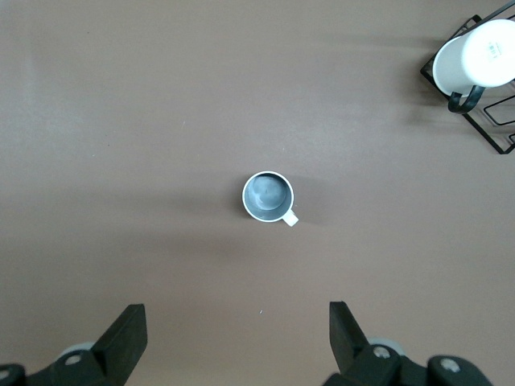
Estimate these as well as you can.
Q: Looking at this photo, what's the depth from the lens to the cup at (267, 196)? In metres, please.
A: about 0.591 metres
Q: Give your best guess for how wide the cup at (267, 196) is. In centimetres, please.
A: about 9.3 centimetres
